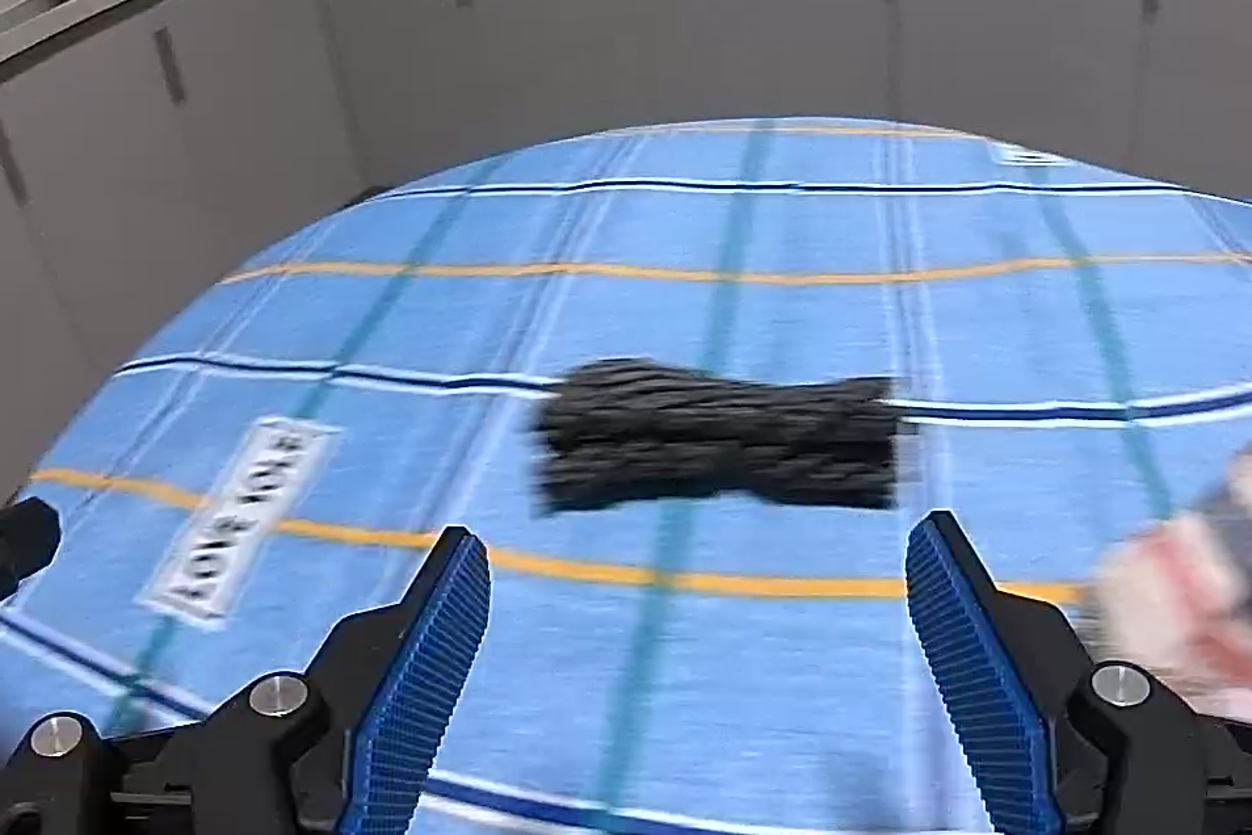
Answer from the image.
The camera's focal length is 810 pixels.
### What is the maximum extent of the dark crumpled wrapper at <717, 444>?
approx. 4.4 inches

### Calculate the distance from the blue checked cloth at <832, 781> to the dark crumpled wrapper at <717, 444>.
approx. 4.3 inches

